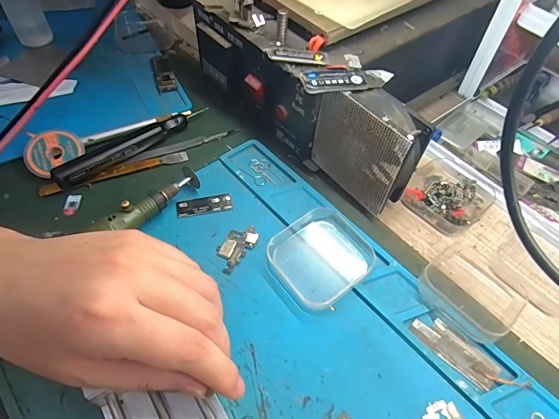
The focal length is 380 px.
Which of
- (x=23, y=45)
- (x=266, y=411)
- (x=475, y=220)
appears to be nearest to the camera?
(x=266, y=411)

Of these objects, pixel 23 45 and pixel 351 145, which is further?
pixel 23 45

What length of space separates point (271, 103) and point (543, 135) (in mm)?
255

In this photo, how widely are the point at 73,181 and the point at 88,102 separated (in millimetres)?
122

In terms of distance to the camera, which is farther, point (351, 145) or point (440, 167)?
point (440, 167)

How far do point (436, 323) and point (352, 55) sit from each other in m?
0.206

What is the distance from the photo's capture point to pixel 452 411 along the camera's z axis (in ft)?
0.731

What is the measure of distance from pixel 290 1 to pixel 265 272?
0.215 metres

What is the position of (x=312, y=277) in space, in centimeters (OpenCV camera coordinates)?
(2.4, 5.0, 27.5)

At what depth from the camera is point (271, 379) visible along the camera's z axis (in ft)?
0.763

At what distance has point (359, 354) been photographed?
0.242 m

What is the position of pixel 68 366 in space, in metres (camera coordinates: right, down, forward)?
(-0.099, 0.074, 0.179)

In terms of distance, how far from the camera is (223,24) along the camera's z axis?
32.5cm

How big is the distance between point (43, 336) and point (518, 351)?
276 mm

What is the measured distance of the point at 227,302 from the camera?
26.2cm

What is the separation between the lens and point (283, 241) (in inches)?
11.25

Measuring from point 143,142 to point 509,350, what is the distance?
32.5 centimetres

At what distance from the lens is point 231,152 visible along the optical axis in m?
0.345

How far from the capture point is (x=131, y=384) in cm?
18.7

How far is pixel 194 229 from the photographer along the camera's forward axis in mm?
298

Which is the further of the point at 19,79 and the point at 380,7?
the point at 19,79

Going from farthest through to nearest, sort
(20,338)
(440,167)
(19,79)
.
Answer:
1. (19,79)
2. (440,167)
3. (20,338)

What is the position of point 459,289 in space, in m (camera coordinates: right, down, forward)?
(0.132, 0.059, 0.276)
